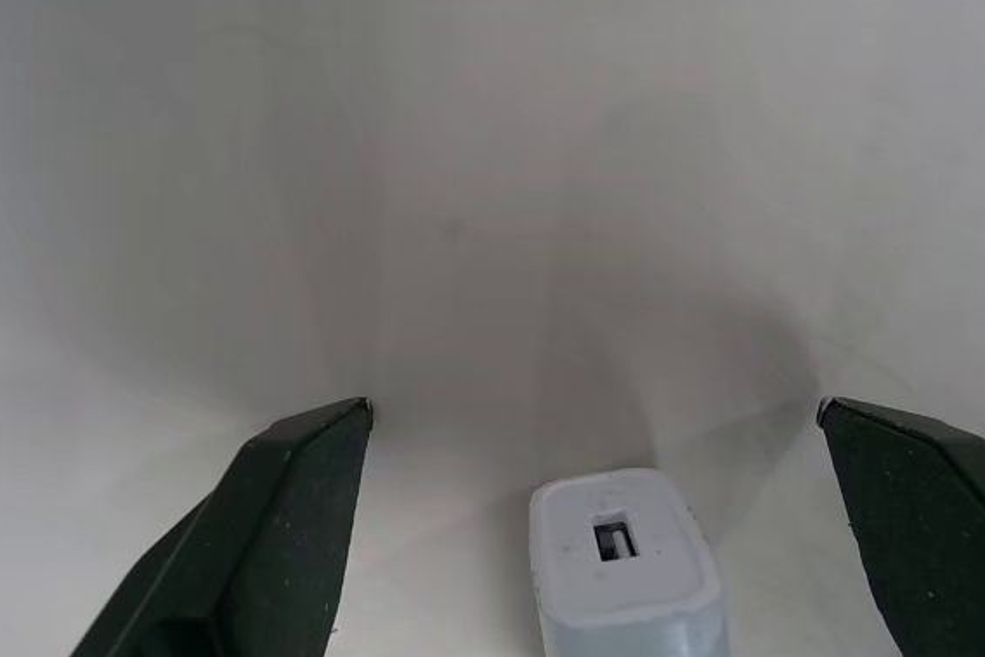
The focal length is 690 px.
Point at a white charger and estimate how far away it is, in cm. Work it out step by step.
Pixel: (630, 602)
Endpoints: (546, 644), (723, 614)
Size in the image = √((723 - 546)² + (644 - 614)²) = 180 px
Real size ≈ 2.4 cm
Depth = focal length · real size / size in the image = 690 · 2.4 / 180 = 9.2 cm
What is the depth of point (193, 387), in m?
0.106
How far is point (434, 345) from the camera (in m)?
0.105
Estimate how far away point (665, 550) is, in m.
0.095
